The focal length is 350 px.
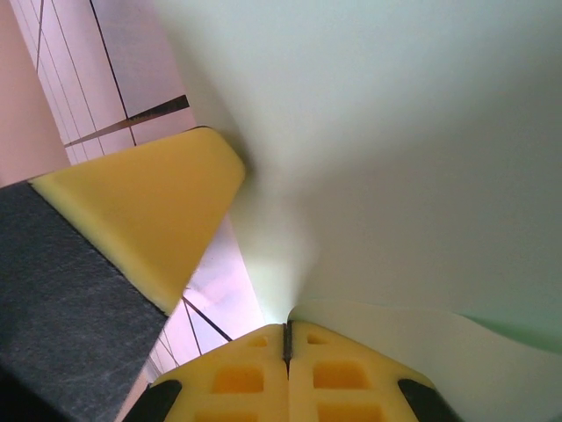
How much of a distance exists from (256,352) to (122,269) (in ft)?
0.106

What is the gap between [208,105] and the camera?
9.8cm

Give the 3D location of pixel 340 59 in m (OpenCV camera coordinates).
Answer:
(0.010, -0.025, 0.056)

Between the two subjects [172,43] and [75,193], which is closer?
[75,193]

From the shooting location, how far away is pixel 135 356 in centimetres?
6.9

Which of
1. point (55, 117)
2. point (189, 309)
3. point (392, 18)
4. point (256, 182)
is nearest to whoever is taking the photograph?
point (392, 18)

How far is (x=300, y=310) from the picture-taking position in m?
0.094

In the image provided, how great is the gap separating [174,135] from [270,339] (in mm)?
51

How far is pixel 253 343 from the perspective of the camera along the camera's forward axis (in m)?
0.079

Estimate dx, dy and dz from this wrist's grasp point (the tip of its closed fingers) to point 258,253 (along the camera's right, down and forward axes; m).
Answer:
(-0.009, -0.023, 0.010)

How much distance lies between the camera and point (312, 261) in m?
0.082

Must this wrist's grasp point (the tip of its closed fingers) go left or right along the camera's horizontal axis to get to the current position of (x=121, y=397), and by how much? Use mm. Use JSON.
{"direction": "left", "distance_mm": 34}

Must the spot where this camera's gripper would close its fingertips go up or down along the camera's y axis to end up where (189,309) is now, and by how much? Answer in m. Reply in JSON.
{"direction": "down", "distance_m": 0.020}

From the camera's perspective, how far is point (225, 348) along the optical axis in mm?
76

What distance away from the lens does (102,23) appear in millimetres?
153

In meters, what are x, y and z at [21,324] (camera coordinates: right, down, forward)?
(-0.048, 0.020, 0.064)

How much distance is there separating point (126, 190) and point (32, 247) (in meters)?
0.019

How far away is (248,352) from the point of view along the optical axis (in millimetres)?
74

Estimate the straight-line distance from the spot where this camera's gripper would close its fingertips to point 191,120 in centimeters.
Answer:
7.3

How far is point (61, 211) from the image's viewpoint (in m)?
0.061

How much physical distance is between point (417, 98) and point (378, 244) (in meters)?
0.026

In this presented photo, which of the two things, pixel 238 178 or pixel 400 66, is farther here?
pixel 238 178

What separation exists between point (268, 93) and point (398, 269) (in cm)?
4.5

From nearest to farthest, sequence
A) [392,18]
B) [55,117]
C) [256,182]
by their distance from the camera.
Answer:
[392,18] < [256,182] < [55,117]

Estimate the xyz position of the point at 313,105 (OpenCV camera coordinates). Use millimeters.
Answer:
(6, -20, 65)

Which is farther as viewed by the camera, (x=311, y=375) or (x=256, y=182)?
(x=256, y=182)
